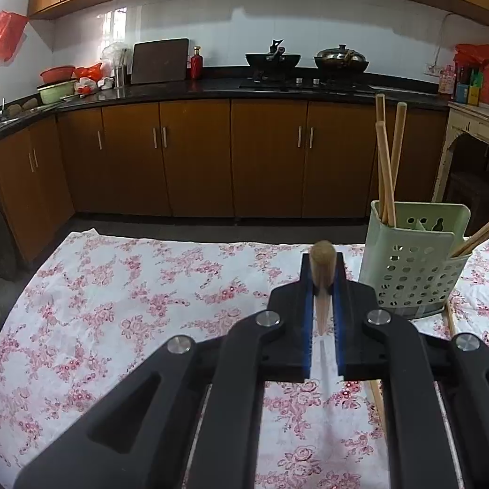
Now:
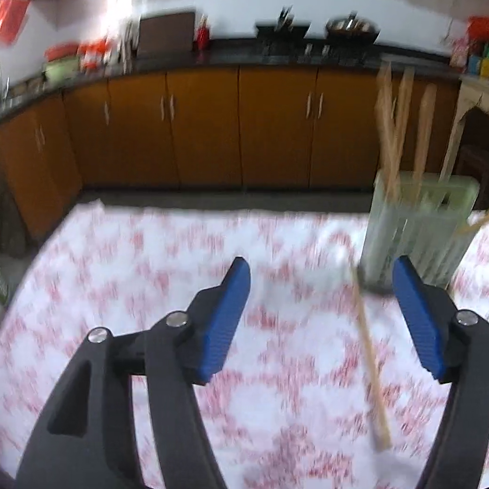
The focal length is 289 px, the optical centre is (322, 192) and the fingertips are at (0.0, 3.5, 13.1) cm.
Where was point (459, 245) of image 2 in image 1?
[453, 268]
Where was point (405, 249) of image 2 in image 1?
[400, 275]
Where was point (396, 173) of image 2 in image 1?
[391, 198]
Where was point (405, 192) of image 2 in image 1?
[400, 218]
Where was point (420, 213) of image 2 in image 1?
[415, 238]
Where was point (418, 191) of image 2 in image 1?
[412, 217]
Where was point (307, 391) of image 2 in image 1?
[310, 414]
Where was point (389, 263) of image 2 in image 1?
[386, 288]
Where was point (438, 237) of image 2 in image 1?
[433, 262]
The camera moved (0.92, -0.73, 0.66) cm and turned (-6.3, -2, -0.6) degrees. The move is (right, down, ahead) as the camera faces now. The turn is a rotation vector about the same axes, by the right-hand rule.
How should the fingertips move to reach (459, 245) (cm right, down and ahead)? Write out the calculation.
Same point in image 1: (453, 268)
Lens distortion: too large to triangulate
Estimated depth ≈ 31.4 cm
Right of the camera ≈ 16.4 cm
Down from the camera ≈ 6.4 cm
Offset = (right, down, depth) − fingertips = (16.4, 6.4, 31.4) − (0.0, 3.5, 13.1) = (16.4, 2.9, 18.3) cm
Between the fingers? no
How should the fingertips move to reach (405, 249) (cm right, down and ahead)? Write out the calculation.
Same point in image 1: (400, 275)
Lens distortion: too large to triangulate
Estimated depth ≈ 31.1 cm
Right of the camera ≈ 9.3 cm
Down from the camera ≈ 6.4 cm
Offset = (right, down, depth) − fingertips = (9.3, 6.4, 31.1) − (0.0, 3.5, 13.1) = (9.3, 2.9, 18.0) cm
Between the fingers? no
